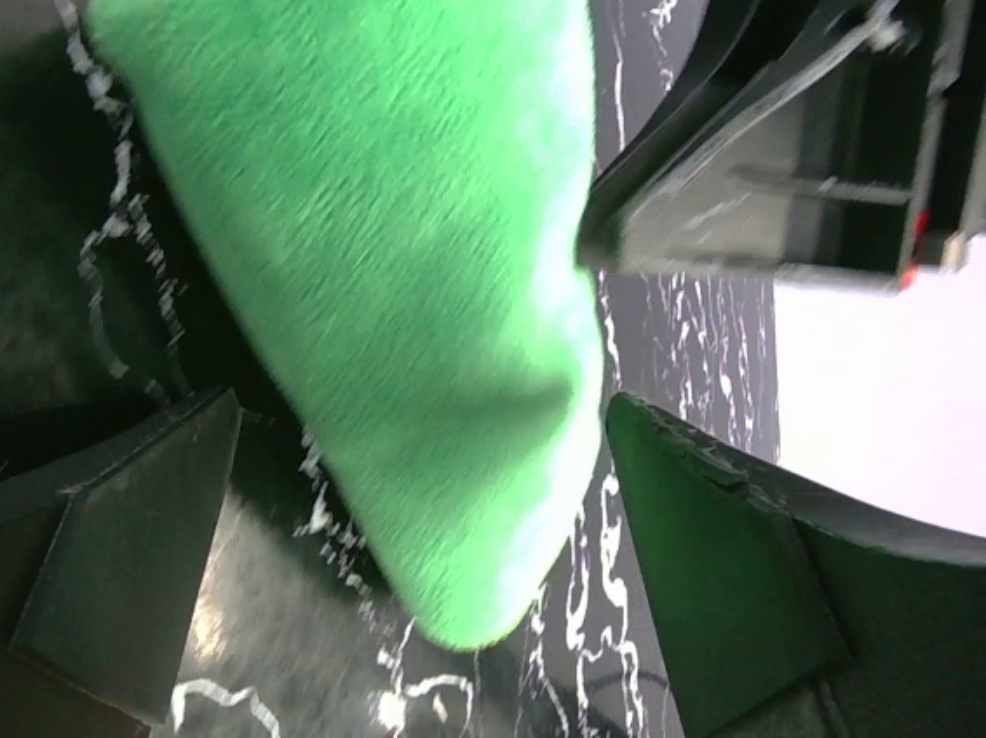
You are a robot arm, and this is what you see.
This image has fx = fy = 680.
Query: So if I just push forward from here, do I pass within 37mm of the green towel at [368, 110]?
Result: Nope.
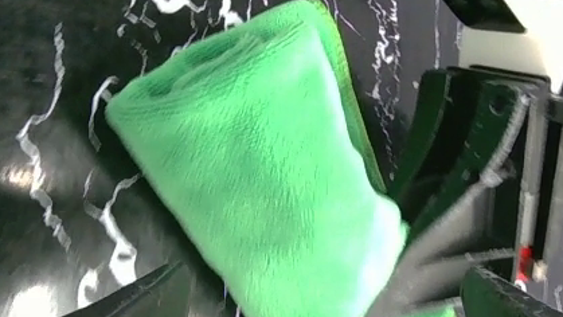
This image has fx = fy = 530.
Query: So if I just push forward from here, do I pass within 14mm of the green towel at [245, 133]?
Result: Nope.
